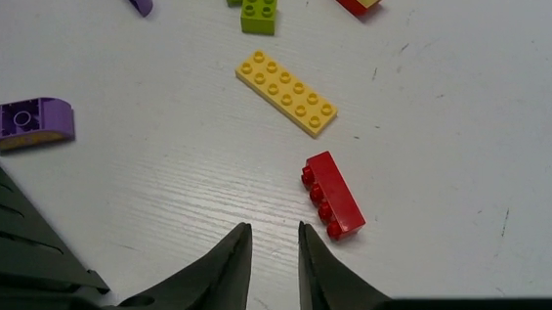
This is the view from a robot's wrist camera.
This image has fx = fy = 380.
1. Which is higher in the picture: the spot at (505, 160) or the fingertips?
the spot at (505, 160)
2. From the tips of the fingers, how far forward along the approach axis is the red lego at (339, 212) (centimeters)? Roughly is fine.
8
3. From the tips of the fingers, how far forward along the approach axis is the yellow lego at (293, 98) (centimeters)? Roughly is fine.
19
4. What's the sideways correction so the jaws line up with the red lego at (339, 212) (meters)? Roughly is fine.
0.04 to the right
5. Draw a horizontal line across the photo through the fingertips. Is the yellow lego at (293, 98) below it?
no
